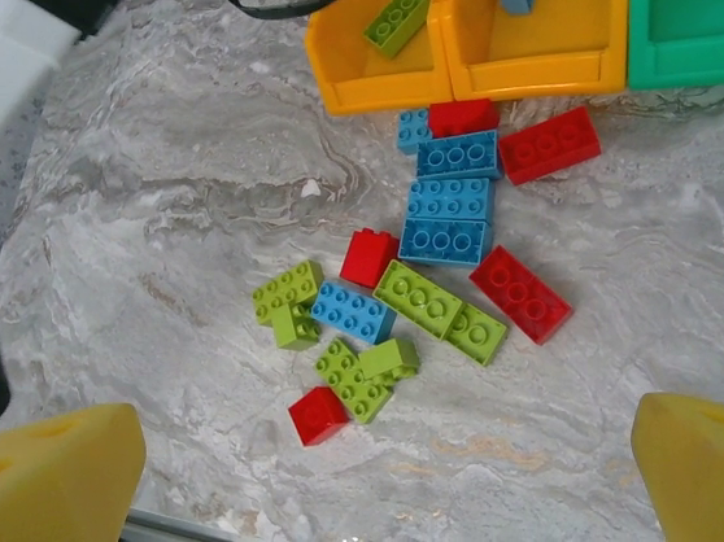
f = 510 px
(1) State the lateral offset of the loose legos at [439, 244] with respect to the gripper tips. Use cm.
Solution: 4.2 to the right
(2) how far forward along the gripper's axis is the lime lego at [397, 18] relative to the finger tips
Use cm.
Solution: 42.7
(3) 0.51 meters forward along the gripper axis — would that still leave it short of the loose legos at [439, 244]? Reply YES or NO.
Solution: NO
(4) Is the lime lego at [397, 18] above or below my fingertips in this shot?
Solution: above
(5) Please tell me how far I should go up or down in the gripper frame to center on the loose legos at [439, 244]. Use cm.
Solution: 9.7 down
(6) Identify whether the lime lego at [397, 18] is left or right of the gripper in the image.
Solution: right
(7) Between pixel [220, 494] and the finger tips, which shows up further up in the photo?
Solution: the finger tips
